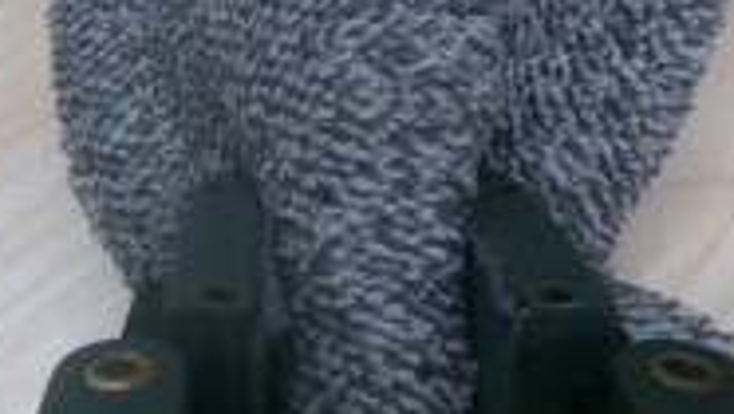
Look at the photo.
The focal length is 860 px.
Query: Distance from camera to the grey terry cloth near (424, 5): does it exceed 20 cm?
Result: Nope
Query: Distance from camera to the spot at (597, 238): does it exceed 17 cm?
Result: Nope
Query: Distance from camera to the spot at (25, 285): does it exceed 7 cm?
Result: Yep
